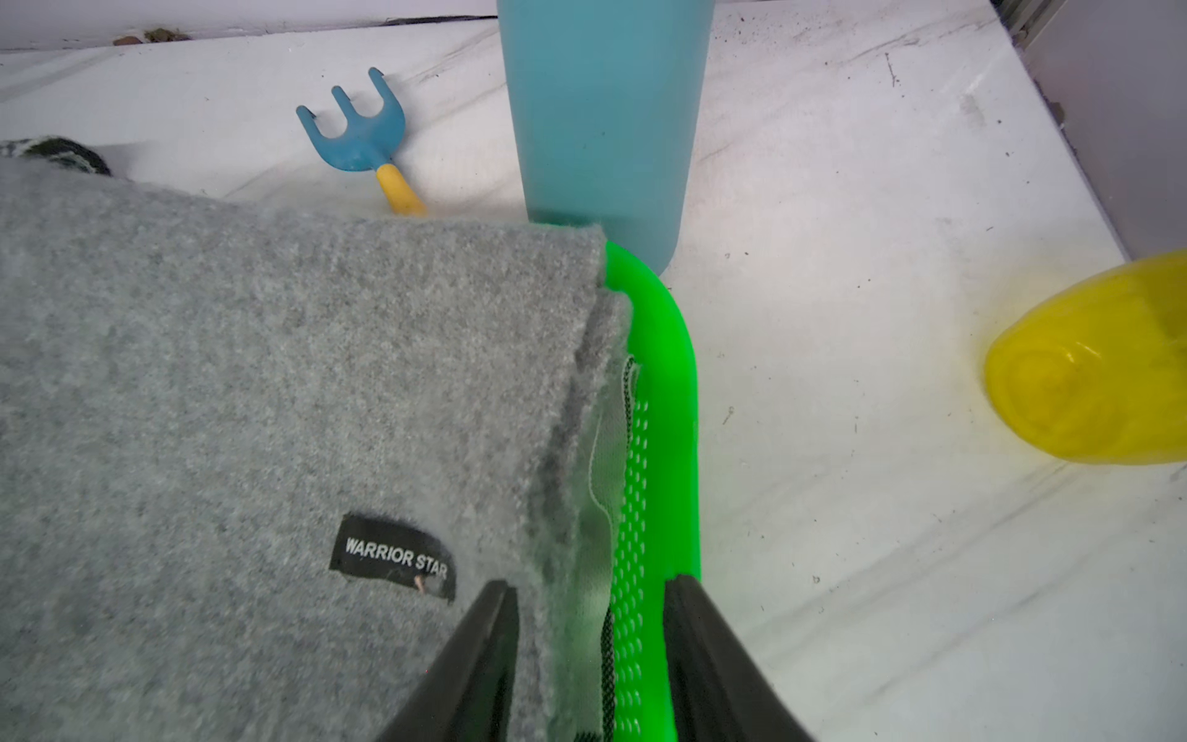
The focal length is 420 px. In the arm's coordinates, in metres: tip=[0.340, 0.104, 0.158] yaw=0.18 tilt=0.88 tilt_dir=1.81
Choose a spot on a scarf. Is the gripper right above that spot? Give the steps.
Scarf: at (258, 384)
Where the gripper would land: (607, 579)
Gap right in the image: about -0.122 m
Gap up in the image: about 0.061 m
Image right, in the arm's axes = (cos(yaw), sin(yaw)) = (cos(0.18), sin(0.18)) = (0.984, 0.179)
Image up, in the arm's axes = (-sin(yaw), cos(yaw)) = (-0.179, 0.984)
Move = gap right * image right + gap up * image up = -0.122 * (0.984, 0.179) + 0.061 * (-0.179, 0.984) = (-0.131, 0.038) m
Target = tip + move = (0.340, 0.104) + (-0.131, 0.038) = (0.209, 0.142) m
Distance to move = sqrt((-0.131)^2 + 0.038^2) = 0.136 m
Lined up (within 0.02 m)? 0.136 >= 0.02, so no
